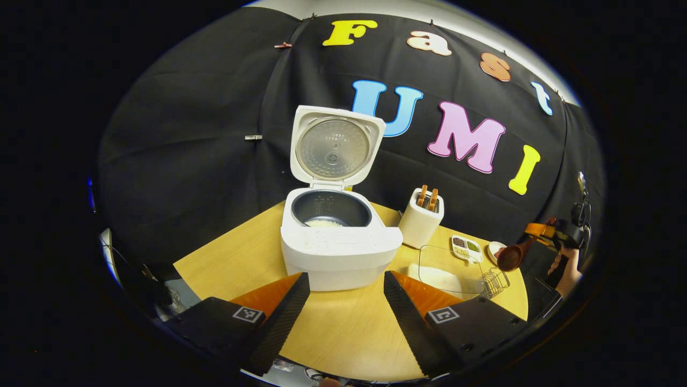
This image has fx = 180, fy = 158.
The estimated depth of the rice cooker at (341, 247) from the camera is 24.9 centimetres.
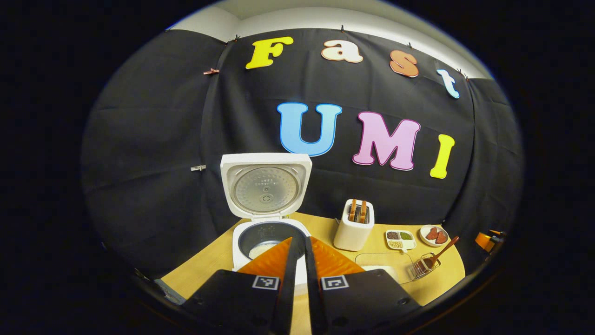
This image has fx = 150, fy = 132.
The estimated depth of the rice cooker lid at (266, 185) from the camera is 41.3 centimetres.
